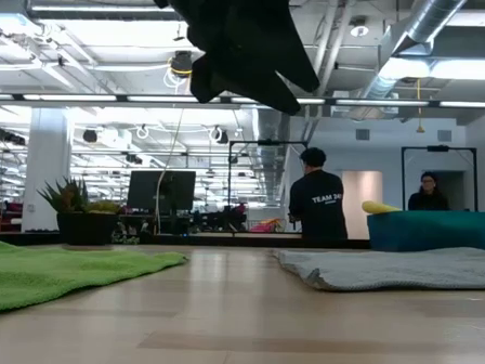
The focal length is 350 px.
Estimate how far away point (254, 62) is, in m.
0.30
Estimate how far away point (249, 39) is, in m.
0.24
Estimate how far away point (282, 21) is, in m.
0.25
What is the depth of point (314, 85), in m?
0.26
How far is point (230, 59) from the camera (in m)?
0.30
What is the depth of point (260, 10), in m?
0.25
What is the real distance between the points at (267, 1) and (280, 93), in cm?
7.1
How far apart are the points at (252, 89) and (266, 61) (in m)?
0.04
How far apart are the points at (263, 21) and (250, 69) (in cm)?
5.3
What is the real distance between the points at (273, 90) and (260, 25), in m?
0.06
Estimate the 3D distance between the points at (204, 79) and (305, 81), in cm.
10.9
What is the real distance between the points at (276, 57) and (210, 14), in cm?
7.4
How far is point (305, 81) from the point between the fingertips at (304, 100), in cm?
2.4
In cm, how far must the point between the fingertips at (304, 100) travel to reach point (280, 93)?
2.6
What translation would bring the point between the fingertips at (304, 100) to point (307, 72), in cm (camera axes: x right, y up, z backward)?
0.0, 1.5, 2.2
